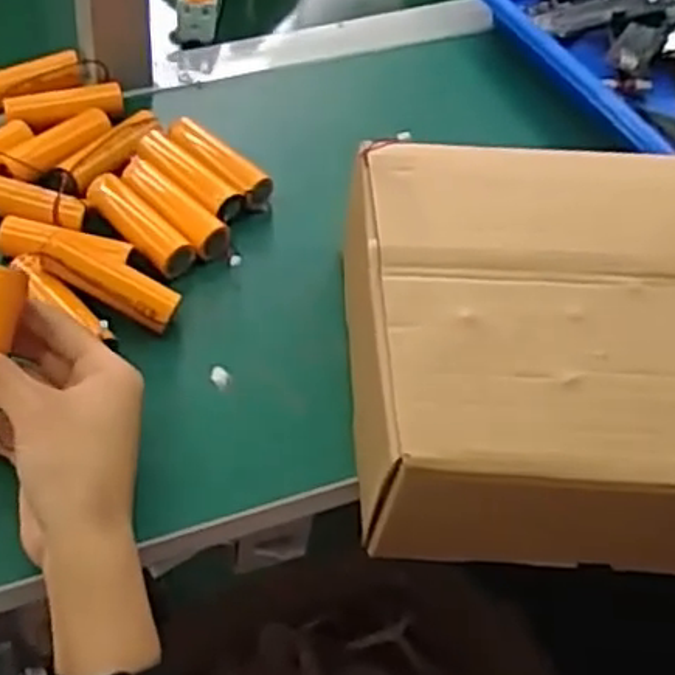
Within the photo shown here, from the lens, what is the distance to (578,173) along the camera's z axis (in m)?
0.462

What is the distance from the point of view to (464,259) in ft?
1.354

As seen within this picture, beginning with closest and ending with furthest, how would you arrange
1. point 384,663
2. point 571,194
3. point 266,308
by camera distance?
1. point 571,194
2. point 266,308
3. point 384,663

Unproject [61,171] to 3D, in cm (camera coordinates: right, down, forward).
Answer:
(-15.3, -9.2, 50.3)

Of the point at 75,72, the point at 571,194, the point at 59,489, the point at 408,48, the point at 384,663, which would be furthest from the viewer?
the point at 384,663

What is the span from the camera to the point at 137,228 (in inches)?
19.17

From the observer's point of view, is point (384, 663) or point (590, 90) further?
point (384, 663)

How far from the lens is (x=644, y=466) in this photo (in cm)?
36.7

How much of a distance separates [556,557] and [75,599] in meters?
0.200

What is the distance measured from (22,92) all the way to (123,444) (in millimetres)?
288

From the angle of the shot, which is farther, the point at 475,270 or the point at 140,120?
the point at 140,120

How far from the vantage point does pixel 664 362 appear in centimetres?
39.8

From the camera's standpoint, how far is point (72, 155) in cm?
50.7

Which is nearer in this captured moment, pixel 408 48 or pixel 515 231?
pixel 515 231

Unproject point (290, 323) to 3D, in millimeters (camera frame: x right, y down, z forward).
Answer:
(-25, -8, 488)

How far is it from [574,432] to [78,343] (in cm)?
20.5

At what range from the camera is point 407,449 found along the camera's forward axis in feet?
1.166

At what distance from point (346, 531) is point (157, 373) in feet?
1.243

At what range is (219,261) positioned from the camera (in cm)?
50.0

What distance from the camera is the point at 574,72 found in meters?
0.603

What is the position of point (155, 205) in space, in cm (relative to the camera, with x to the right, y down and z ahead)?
(-9.9, -7.2, 50.2)

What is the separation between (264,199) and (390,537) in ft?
0.699

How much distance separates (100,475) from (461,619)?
21.27 inches
